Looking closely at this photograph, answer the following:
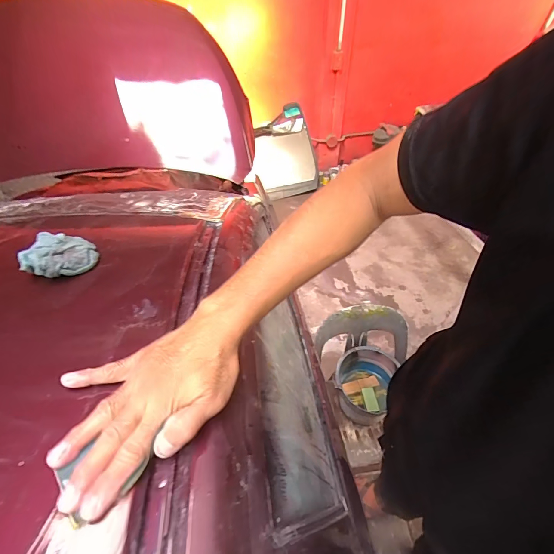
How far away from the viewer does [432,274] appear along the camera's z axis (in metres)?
2.499

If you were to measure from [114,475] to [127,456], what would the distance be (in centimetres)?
1.5

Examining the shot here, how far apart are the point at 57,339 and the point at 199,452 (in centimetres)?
22.3

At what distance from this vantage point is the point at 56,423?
1.046 feet

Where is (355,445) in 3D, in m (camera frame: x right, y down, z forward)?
(0.312, 0.675, 1.337)

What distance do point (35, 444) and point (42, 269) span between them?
23.5cm

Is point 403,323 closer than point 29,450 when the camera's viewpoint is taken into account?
No

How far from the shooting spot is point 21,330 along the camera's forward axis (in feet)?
1.328

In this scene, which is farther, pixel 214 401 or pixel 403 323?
pixel 403 323

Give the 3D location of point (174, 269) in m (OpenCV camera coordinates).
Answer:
(-0.152, -0.012, 0.499)

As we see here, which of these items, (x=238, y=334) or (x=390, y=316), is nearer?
(x=238, y=334)

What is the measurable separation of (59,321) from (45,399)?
4.45 inches

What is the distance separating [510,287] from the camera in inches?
9.34

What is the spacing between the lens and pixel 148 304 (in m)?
0.443

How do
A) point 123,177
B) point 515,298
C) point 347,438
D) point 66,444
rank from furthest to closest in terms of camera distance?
point 123,177
point 347,438
point 66,444
point 515,298

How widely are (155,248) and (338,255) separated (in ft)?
1.013

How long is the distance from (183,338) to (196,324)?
0.062 ft

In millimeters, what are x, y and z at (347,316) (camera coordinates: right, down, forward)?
(275, 153, 1301)

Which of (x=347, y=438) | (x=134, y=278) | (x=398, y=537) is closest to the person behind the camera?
(x=134, y=278)

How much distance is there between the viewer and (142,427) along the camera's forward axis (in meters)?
0.304

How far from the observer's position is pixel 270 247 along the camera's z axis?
371 millimetres

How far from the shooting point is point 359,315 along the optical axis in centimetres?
131.1

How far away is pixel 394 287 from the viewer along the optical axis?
2405mm
